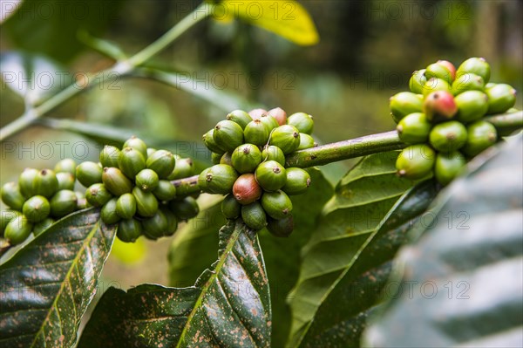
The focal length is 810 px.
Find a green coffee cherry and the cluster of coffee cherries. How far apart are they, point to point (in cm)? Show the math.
Green coffee cherry: at (416, 161), depth ≈ 27.6 cm
Cluster of coffee cherries: at (258, 166), depth ≈ 30.2 cm
Offset across the image ≈ 5.4 cm
Depth offset = 30.2 - 27.6 = 2.6 cm
Total distance = √(offset across the image² + depth offset²) = √(5.4² + 2.6²) = 6.0 cm
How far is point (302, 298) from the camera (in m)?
0.356
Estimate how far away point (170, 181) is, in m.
0.329
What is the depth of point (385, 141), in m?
0.287
